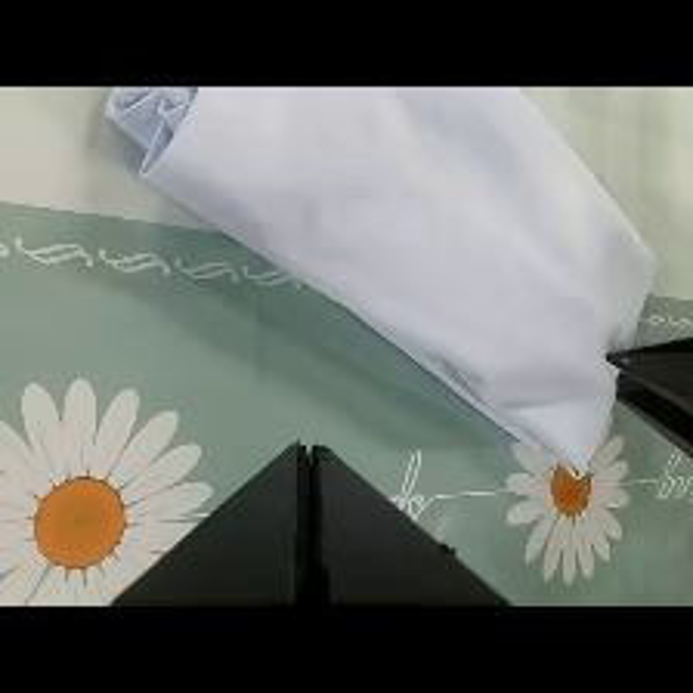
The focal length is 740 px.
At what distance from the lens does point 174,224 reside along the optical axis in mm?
342

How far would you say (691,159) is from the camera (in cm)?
56.9

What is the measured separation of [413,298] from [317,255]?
57 mm

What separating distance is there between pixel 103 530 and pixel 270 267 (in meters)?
0.146

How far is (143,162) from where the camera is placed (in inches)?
13.10

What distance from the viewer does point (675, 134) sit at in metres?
0.561

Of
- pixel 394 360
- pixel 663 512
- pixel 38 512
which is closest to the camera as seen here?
pixel 38 512

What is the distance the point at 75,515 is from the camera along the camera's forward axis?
12.20 inches

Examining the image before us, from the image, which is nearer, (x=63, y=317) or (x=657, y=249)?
(x=63, y=317)

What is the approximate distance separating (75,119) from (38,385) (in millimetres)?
116

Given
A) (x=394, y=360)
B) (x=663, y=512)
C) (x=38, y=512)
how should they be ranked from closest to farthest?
(x=38, y=512)
(x=394, y=360)
(x=663, y=512)

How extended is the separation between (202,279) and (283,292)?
0.043 m

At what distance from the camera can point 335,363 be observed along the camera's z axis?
38.5 centimetres

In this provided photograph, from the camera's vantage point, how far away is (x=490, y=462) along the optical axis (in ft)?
1.444

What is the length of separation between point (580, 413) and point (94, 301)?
282mm

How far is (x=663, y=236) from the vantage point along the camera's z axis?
1.793 feet

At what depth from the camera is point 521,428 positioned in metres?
0.443

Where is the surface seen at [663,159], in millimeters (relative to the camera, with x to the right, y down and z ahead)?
(252, -148, 550)

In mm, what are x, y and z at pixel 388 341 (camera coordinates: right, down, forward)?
(35, -9, 405)

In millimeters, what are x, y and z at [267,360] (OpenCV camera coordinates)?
(-27, 1, 364)

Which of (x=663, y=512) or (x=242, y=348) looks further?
(x=663, y=512)

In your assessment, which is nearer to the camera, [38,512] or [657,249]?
[38,512]

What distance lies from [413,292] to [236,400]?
103 mm
